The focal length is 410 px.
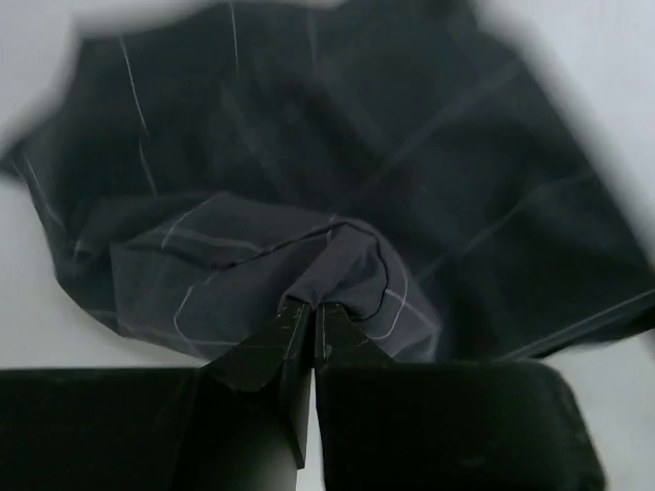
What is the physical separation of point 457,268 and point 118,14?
1.192 feet

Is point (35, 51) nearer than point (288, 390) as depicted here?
No

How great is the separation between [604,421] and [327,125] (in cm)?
33.1

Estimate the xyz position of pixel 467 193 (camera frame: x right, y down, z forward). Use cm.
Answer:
(10.8, -4.0, 31.4)

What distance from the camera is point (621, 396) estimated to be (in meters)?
0.33

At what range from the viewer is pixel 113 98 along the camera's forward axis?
1.094 ft

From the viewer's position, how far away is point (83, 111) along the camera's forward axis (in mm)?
329

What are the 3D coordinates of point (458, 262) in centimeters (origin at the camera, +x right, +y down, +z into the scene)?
(9.9, 1.3, 30.4)

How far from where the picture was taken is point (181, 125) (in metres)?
0.33

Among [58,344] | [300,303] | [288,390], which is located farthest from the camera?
[58,344]

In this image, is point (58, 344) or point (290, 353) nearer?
point (290, 353)

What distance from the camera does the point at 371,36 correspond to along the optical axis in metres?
0.34

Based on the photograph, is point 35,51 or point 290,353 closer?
point 290,353

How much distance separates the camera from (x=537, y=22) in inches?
15.69

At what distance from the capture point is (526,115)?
0.33 metres

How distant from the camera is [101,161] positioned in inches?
12.57

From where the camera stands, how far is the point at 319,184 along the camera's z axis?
0.31 metres

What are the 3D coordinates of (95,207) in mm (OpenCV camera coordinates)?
(-178, -29, 310)

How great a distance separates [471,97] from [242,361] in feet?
1.04

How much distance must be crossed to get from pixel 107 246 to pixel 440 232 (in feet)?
0.81

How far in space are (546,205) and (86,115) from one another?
375mm

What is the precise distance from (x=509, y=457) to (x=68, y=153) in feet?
1.22

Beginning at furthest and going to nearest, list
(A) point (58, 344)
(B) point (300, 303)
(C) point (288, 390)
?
(A) point (58, 344) → (B) point (300, 303) → (C) point (288, 390)
